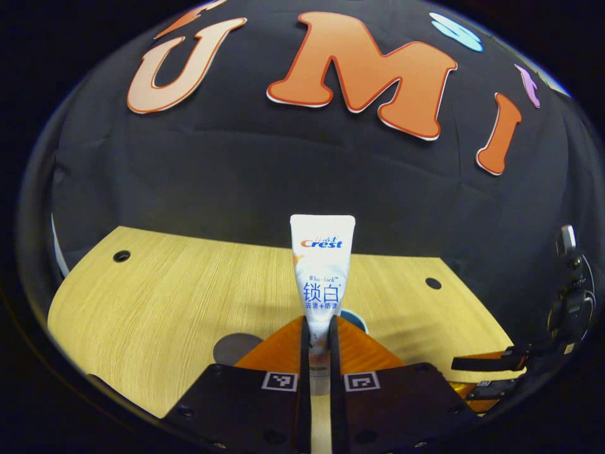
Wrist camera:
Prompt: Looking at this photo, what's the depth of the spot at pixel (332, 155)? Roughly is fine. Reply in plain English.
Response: About 41 cm from the camera.

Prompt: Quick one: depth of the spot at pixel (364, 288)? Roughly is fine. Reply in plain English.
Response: 48 cm.

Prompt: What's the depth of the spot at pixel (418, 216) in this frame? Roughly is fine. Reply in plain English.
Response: About 51 cm from the camera.

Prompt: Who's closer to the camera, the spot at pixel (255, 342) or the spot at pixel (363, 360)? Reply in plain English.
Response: That's the spot at pixel (363, 360).

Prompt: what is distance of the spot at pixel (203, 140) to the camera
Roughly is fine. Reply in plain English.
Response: Around 38 cm.

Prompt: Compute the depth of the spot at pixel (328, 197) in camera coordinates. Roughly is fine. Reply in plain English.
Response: Depth: 47 cm.

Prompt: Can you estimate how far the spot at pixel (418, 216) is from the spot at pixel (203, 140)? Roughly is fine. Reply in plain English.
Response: Roughly 60 cm in a straight line.

